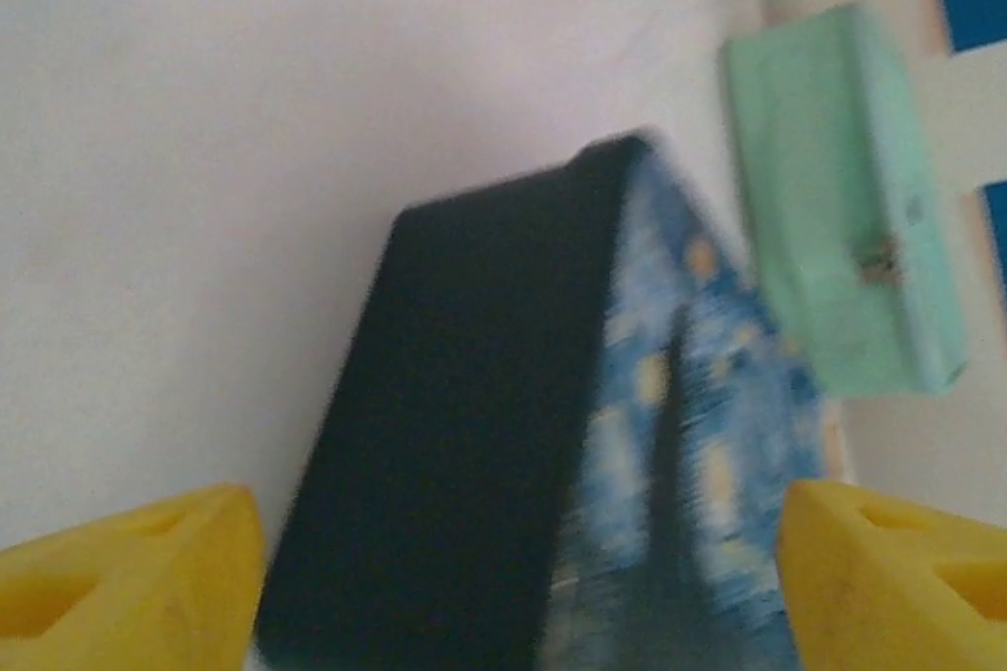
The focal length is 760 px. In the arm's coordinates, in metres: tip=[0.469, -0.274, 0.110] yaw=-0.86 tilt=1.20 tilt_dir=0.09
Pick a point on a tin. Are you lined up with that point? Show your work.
Tin: pixel (487, 415)
Spot straight below the gripper: (126, 538)
Offset right in the image ≈ 0.039 m
Offset up in the image ≈ 0.022 m
Image right, in the arm's axes = (cos(yaw), sin(yaw)) = (cos(-0.86), sin(-0.86)) = (0.652, -0.758)
Image up, in the arm's axes = (-sin(yaw), cos(yaw)) = (0.758, 0.652)
Move = offset right × image right + offset up × image up = 0.039 × (0.652, -0.758) + 0.022 × (0.758, 0.652) = (0.042, -0.015) m
Goal = tip + move = (0.469, -0.274) + (0.042, -0.015) = (0.511, -0.289) m
Length of the move = √(0.042² + (-0.015)²) = 0.045 m
Lined up (within 0.02 m)? 0.045 ≥ 0.02, so no
